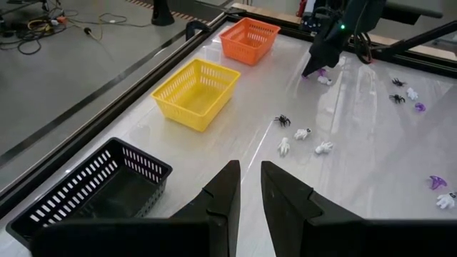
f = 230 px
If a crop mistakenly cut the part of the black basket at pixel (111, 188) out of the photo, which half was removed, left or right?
left

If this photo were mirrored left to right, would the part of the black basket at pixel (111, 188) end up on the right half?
yes

